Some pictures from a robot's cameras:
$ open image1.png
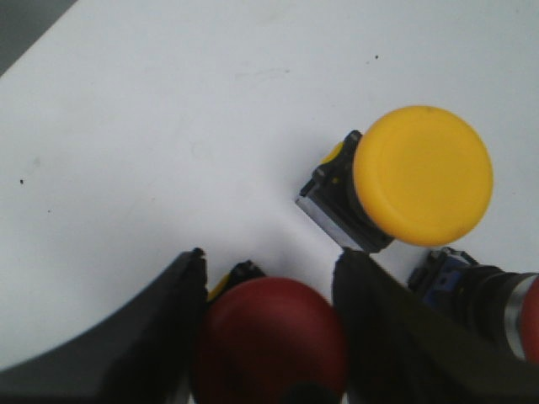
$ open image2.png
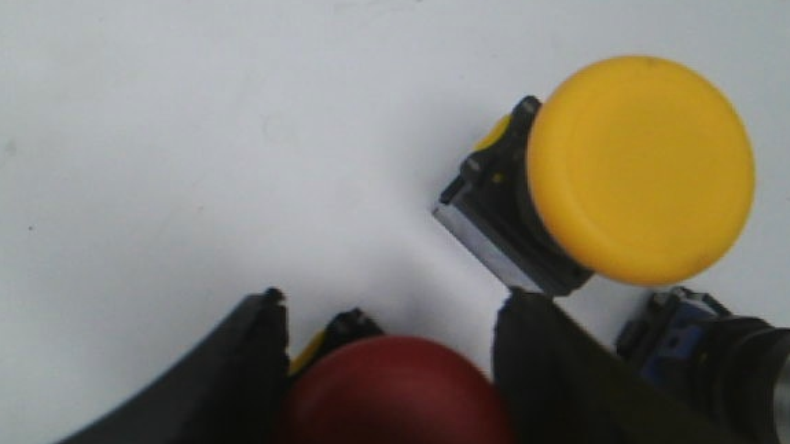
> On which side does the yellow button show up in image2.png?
right
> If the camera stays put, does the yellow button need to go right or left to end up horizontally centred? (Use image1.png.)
left
